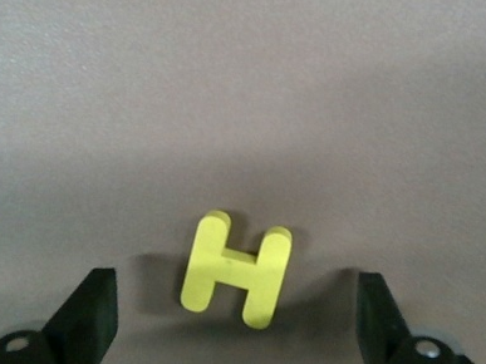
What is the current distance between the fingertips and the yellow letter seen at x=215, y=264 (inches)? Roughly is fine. 1 inch from the fingertips.
